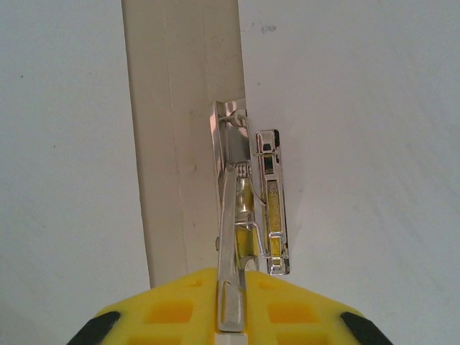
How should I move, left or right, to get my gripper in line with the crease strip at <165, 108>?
left
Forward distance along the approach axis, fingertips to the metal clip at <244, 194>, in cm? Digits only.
4.5
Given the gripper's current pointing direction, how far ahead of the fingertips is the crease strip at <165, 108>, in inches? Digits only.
2.8
